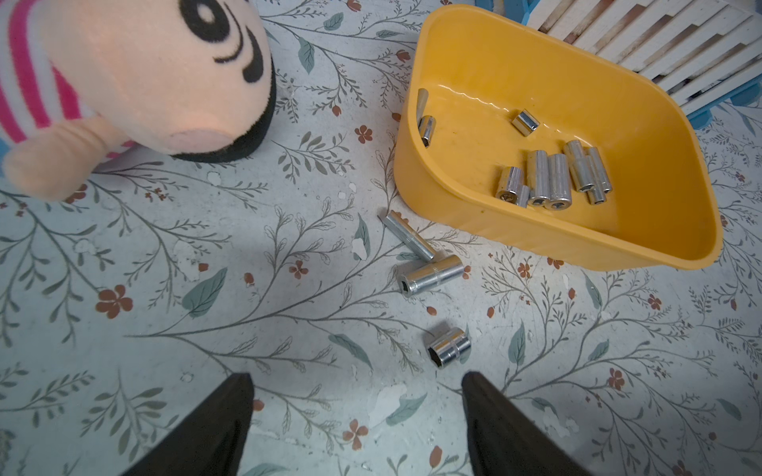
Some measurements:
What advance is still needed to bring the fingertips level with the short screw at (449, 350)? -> approximately 6.1 cm
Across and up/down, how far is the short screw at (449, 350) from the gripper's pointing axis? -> right: 5.6 cm; down: 5.3 cm
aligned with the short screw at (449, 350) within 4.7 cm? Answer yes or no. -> no
